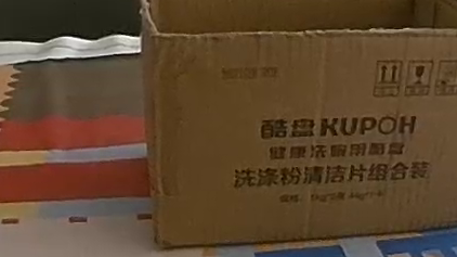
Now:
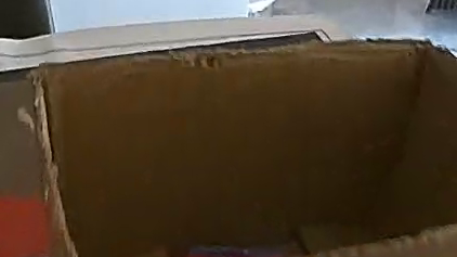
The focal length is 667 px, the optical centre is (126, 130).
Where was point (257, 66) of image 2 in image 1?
out of view
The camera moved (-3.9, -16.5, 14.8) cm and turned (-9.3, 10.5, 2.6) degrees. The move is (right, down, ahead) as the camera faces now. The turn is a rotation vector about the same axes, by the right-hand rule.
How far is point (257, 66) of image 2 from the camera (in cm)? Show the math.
In image 1: out of view, so can't triangulate
Estimated depth ≈ 34.7 cm
